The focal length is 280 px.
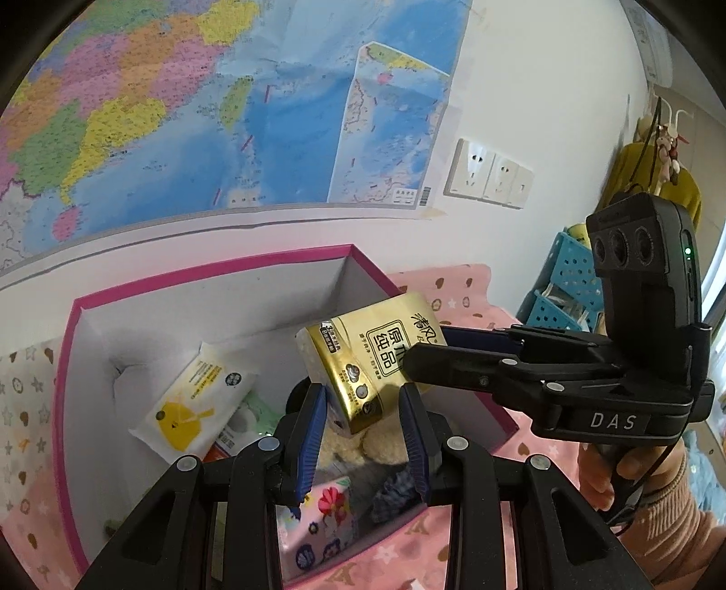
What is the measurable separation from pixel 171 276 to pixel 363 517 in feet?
0.79

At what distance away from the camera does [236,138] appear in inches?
7.15

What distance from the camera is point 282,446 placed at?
7.4 cm

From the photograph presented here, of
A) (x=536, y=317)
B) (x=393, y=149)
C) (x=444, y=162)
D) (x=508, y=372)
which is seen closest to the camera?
(x=508, y=372)

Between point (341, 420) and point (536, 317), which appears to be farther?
point (536, 317)

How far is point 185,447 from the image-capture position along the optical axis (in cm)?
16.7

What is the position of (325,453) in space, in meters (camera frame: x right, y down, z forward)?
(-0.025, 0.089, 0.167)

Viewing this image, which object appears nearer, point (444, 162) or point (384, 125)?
point (384, 125)

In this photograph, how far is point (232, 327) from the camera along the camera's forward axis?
0.26m

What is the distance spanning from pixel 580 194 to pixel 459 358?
0.87 metres

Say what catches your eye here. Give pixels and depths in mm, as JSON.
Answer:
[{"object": "floral pack", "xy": [317, 521], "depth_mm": 121}, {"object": "pink-rimmed box", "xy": [218, 272], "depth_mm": 217}]

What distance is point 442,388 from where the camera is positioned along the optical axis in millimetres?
223

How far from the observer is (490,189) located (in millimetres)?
382

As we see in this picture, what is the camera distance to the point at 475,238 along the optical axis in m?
0.45

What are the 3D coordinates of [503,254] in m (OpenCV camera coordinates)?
(0.302, -0.136, 0.541)

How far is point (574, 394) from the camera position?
0.275 ft

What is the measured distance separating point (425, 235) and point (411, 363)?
303 millimetres

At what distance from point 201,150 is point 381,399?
0.754 ft
